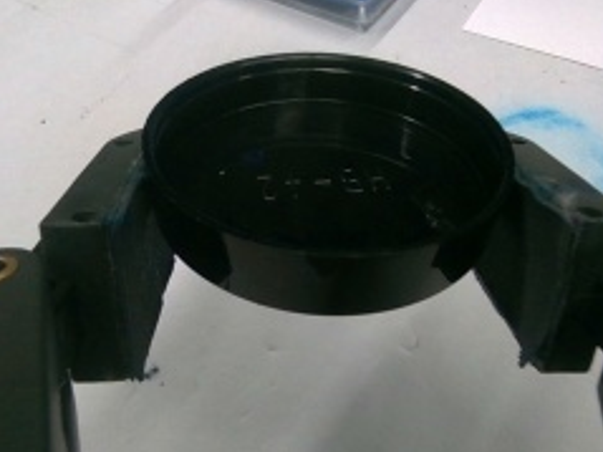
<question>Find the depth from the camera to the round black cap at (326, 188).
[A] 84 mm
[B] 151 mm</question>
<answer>A</answer>
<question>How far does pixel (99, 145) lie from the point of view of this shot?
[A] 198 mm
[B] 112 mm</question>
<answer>A</answer>
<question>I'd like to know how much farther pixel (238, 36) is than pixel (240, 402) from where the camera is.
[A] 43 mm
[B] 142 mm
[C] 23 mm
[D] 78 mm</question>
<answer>D</answer>
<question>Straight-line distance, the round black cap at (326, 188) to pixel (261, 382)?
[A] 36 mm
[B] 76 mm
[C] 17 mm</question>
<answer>B</answer>
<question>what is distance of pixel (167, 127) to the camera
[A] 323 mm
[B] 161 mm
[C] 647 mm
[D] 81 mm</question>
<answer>D</answer>
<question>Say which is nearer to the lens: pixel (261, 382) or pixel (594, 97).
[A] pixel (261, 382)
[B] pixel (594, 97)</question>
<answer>A</answer>
